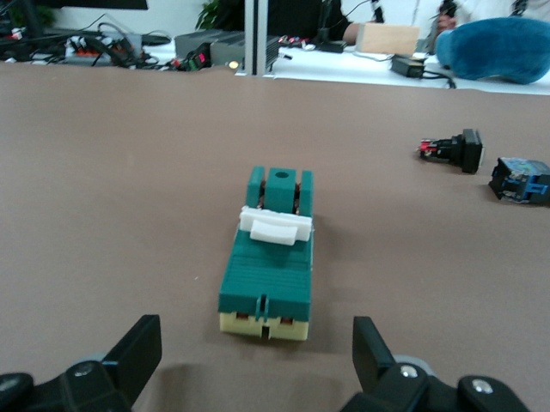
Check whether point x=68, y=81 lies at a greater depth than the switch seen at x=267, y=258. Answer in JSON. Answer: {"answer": true}
